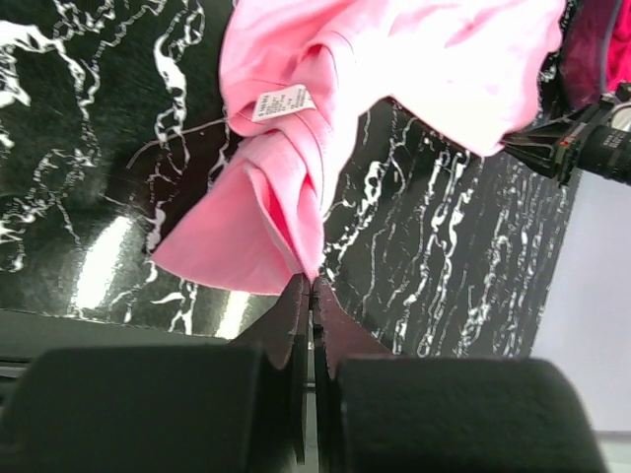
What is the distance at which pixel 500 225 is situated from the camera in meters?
0.586

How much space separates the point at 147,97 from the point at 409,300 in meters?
0.356

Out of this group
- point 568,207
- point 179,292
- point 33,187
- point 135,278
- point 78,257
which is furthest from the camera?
point 568,207

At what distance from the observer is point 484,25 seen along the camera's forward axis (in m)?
0.437

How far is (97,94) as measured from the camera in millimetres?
234

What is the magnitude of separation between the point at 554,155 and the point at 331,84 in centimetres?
35.8

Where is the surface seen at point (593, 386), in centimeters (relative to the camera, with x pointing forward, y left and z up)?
(72.2, -52.5, -27.9)

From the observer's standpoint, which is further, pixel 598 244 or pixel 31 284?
pixel 598 244

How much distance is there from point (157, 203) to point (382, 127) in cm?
23.5

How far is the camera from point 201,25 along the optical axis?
0.266 meters

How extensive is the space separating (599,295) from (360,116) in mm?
677

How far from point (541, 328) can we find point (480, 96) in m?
0.555

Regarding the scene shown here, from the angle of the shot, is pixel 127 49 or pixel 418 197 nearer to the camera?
pixel 127 49

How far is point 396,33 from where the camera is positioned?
34.9 centimetres

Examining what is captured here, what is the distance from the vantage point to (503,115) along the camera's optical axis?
515 millimetres

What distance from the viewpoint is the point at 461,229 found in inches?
20.44

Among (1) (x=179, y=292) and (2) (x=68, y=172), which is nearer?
(2) (x=68, y=172)

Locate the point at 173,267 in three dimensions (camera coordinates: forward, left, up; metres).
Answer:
(0.267, 0.100, -0.019)

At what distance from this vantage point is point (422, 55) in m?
0.384

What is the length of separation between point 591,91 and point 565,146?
222 millimetres

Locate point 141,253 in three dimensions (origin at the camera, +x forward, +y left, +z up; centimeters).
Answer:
(26.6, 12.2, -0.9)

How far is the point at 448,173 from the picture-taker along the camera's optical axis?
0.477 meters

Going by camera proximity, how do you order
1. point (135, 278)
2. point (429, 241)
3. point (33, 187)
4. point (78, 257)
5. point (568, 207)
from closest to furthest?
point (33, 187) → point (78, 257) → point (135, 278) → point (429, 241) → point (568, 207)
